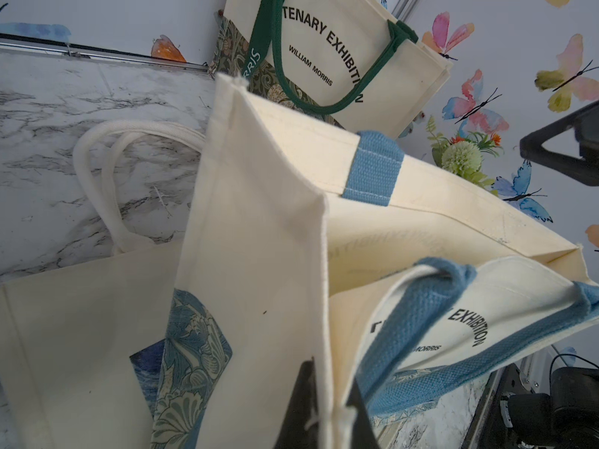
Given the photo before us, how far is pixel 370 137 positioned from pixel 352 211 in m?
0.041

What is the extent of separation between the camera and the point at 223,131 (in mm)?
92

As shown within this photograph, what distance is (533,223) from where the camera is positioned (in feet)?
0.669

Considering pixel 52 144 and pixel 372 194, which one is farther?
pixel 52 144

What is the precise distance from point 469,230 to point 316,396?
188 millimetres

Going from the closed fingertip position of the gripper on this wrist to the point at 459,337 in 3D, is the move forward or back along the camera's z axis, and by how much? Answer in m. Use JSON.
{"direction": "forward", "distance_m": 0.068}

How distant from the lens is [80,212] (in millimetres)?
285

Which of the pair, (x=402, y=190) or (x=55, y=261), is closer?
(x=402, y=190)

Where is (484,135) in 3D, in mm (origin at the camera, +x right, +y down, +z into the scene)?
(439, -197, 565)

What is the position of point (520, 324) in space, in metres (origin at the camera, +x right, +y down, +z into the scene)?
(0.160, 0.068, 0.168)

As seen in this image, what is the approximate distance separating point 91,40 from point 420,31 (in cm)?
67.9

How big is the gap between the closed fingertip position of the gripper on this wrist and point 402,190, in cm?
11.4

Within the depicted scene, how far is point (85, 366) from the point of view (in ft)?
0.736

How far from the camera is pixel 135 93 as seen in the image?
39.4 cm

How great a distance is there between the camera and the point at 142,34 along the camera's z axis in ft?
1.433

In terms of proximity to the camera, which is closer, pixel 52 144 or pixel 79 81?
pixel 52 144

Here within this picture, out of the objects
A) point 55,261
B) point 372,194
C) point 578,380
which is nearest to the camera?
point 372,194

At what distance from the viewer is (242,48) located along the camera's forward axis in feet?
1.384

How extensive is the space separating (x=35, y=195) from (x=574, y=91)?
83.6 centimetres

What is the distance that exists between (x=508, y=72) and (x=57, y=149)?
78.2cm

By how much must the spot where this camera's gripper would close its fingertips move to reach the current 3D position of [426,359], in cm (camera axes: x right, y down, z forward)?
(8.4, 3.9, 8.0)

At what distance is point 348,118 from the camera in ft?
1.307

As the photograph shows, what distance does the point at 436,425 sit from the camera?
1.086 feet

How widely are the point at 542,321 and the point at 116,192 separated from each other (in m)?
0.425

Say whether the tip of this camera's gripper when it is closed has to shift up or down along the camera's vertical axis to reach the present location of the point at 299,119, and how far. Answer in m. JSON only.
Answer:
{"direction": "up", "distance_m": 0.092}

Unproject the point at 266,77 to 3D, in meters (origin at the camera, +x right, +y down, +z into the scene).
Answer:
(-0.052, -0.227, 0.426)

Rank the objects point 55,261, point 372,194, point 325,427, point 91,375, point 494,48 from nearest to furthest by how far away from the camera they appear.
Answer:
point 325,427 → point 372,194 → point 91,375 → point 55,261 → point 494,48
